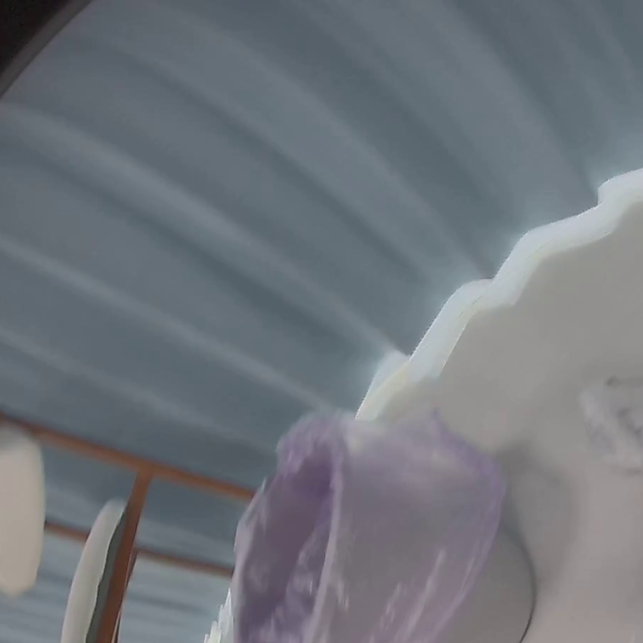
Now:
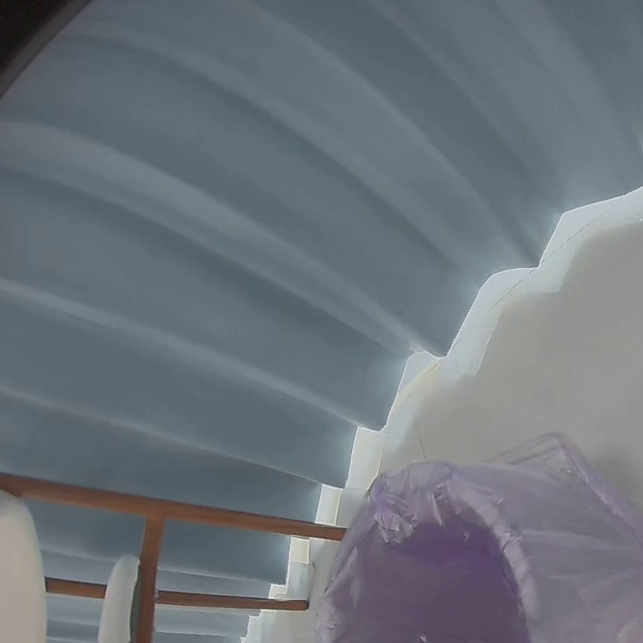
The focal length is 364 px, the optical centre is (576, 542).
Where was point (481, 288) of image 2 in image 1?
[447, 301]
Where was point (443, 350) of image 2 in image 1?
[408, 353]
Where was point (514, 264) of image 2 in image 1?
[472, 279]
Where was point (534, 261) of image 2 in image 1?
[490, 277]
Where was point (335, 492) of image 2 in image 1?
hidden
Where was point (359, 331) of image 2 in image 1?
[338, 332]
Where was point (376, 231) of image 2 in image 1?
[353, 245]
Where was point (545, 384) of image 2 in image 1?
[483, 383]
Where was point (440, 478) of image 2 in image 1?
[313, 422]
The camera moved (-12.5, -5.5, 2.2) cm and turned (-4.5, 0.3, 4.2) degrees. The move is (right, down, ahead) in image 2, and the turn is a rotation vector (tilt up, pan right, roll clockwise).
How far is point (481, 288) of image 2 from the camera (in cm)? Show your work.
In image 1: (447, 301)
Lens distortion: too large to triangulate
Depth ≈ 57.6 cm
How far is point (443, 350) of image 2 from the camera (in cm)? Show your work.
In image 1: (408, 353)
Lens distortion: too large to triangulate
Depth ≈ 56.8 cm
